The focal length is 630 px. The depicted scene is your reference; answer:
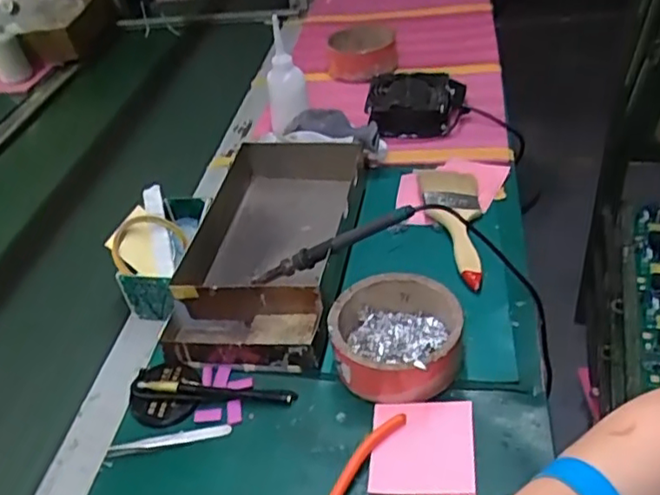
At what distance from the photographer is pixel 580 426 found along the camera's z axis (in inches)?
54.77

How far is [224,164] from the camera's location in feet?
2.969

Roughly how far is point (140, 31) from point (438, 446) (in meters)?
1.151

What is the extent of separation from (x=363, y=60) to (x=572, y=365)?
2.832 feet

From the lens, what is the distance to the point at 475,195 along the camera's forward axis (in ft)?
2.564

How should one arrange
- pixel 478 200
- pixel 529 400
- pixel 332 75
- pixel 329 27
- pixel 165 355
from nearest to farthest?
1. pixel 529 400
2. pixel 165 355
3. pixel 478 200
4. pixel 332 75
5. pixel 329 27

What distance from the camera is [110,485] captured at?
0.542 m

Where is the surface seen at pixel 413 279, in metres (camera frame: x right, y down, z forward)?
(0.083, 0.031, 0.620)

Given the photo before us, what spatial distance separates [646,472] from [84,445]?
0.468 m

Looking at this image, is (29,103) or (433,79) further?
(29,103)

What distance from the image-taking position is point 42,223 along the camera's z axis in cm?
88.5

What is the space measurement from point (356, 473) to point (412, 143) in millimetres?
510

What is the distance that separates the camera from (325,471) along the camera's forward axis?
0.534 m

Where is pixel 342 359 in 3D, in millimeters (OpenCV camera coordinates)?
(11, 100, 563)

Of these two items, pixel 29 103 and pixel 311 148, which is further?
pixel 29 103

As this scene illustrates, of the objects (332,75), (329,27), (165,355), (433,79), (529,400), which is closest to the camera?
(529,400)

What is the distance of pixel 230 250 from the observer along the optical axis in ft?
2.414

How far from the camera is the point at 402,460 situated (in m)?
0.520

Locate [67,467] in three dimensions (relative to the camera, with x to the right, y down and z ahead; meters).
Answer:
(-0.236, 0.198, 0.561)

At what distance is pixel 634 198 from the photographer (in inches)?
47.87

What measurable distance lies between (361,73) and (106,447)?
2.397 ft

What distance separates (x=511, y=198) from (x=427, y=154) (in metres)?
0.146

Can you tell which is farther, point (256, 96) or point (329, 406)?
point (256, 96)
